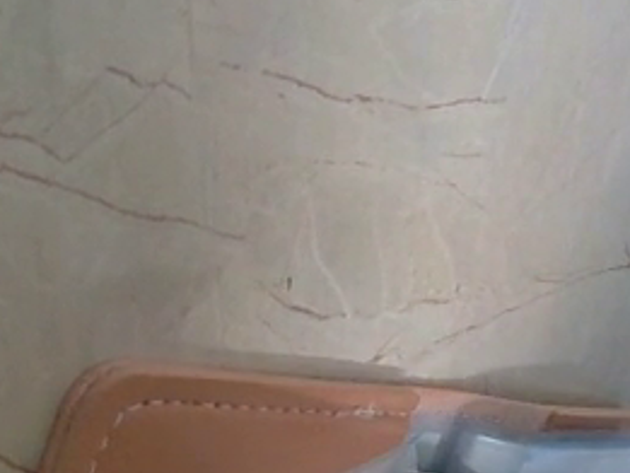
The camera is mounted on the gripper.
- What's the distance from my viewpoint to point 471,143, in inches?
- about 4.7 inches
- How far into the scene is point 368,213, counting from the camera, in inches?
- about 4.2 inches
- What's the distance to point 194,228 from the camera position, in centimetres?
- about 8.6 centimetres
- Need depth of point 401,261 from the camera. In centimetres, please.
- about 11.6 centimetres
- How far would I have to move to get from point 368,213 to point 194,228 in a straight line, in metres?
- about 0.027 metres
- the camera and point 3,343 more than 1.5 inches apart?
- yes
